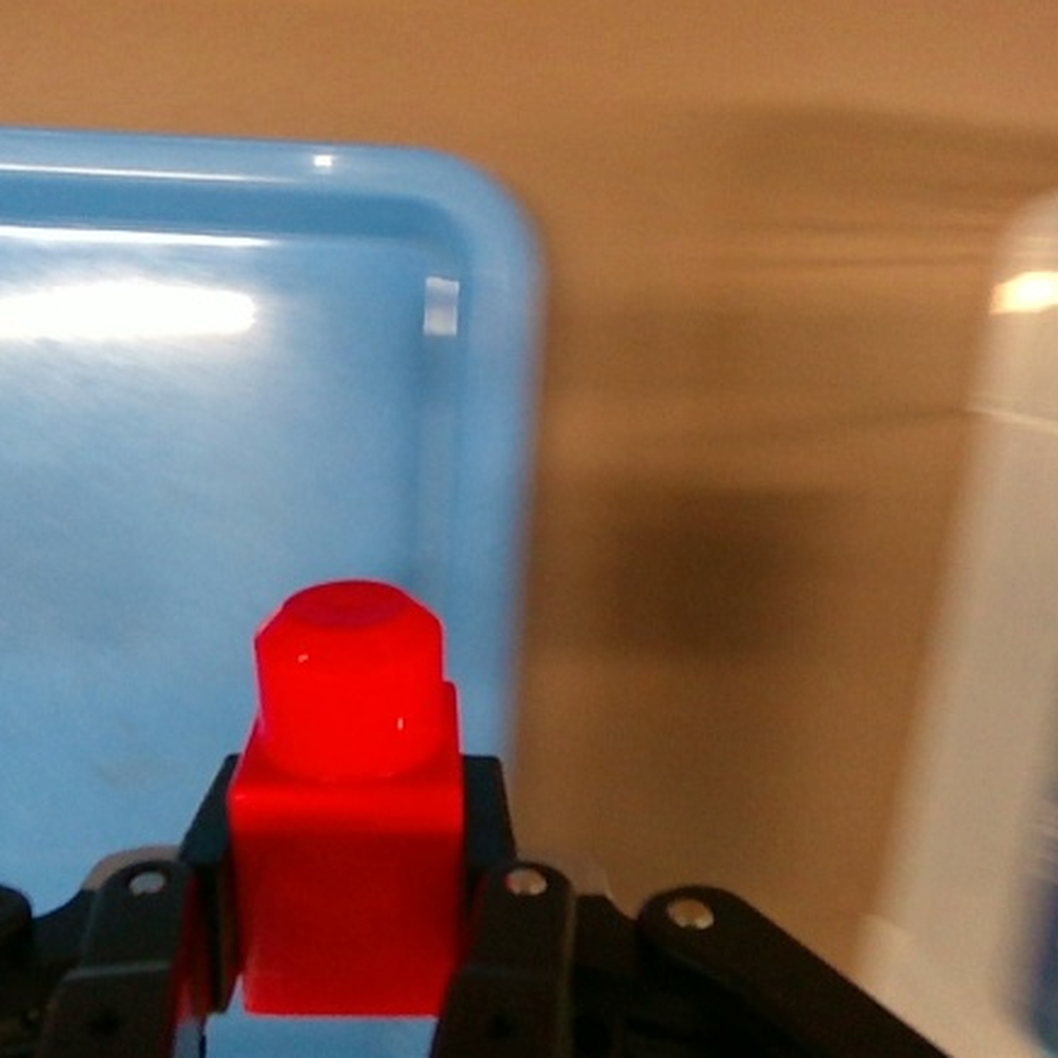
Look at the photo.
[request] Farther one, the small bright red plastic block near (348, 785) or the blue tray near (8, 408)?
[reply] the blue tray
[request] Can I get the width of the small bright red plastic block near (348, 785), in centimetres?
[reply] 3.1cm
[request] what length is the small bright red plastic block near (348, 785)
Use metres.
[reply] 0.060m
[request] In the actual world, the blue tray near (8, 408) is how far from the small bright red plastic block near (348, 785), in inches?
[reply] 8.6in
